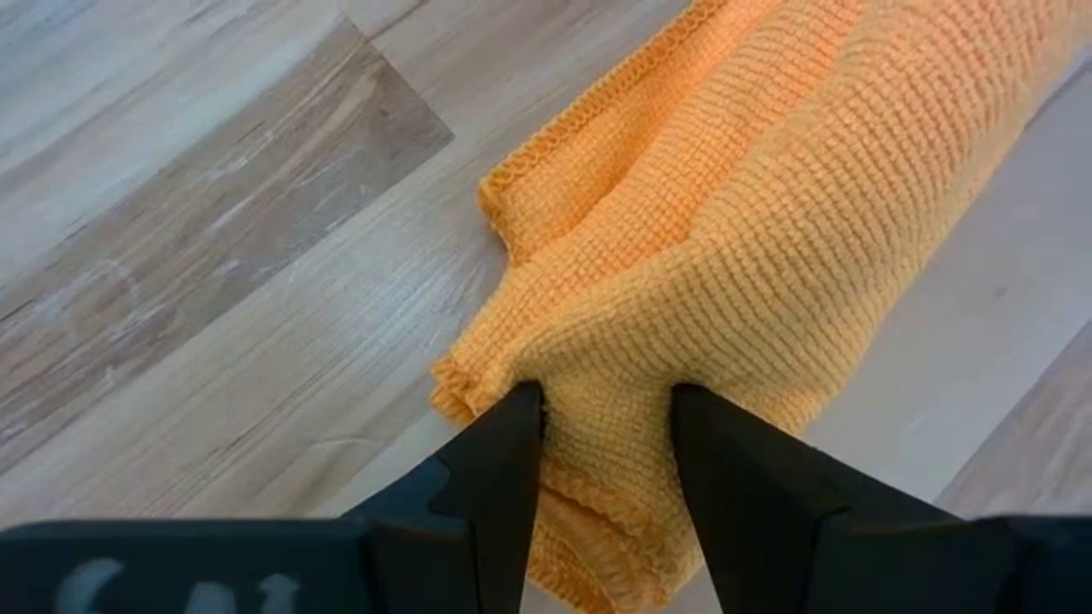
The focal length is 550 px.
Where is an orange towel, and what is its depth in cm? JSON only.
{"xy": [726, 210], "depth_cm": 9.5}
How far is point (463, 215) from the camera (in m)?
0.11
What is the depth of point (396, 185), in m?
0.11
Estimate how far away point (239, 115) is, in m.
0.11
